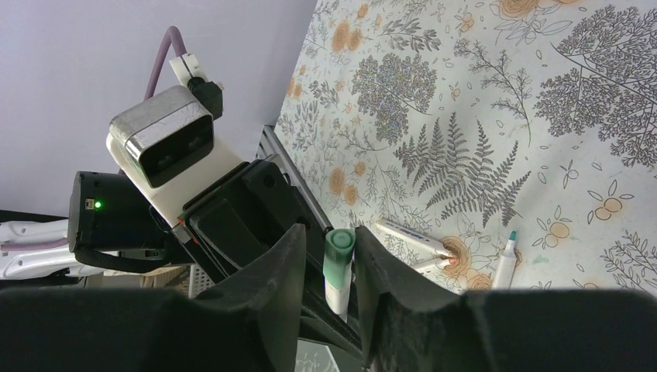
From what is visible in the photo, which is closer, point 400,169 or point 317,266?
point 317,266

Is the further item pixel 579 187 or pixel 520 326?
pixel 579 187

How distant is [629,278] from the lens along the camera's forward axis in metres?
0.211

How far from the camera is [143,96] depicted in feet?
1.937

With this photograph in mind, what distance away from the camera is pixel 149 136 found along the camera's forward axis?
152 mm

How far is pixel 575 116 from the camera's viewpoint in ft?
0.791

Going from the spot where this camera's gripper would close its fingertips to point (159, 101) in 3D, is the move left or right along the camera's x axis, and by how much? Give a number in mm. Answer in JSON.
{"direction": "left", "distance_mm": 82}

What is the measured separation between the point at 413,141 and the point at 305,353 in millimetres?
371

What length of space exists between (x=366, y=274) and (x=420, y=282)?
0.058 feet

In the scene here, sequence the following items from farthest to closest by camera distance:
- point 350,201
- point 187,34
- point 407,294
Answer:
point 187,34, point 350,201, point 407,294

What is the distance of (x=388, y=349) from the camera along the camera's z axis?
6.2cm

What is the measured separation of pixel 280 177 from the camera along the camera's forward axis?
0.661 feet

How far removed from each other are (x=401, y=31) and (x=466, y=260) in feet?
0.887

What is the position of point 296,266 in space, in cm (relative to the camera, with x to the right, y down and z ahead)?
(-1.1, 2.4, 10.7)

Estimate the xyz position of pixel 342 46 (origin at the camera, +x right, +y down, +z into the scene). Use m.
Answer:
(0.016, -0.215, 0.503)

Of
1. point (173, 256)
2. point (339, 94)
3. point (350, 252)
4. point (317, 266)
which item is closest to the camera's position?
point (350, 252)

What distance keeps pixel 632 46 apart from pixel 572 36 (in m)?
0.040

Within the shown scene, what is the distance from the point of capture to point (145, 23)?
1.738 feet

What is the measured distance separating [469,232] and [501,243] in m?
0.032

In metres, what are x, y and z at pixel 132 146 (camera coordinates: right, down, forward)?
(-0.090, -0.020, 0.150)

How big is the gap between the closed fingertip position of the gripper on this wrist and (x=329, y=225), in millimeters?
355

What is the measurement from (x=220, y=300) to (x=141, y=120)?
4.72 inches

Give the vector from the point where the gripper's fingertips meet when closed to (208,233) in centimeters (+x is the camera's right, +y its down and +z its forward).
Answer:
(-6.4, 0.6, 2.8)

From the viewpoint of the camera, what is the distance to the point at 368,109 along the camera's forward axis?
44.1cm

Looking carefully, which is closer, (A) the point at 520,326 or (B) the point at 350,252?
(A) the point at 520,326

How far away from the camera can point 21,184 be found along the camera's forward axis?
1.945 feet

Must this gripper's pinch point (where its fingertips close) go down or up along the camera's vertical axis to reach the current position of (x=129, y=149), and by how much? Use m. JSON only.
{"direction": "up", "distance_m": 0.036}
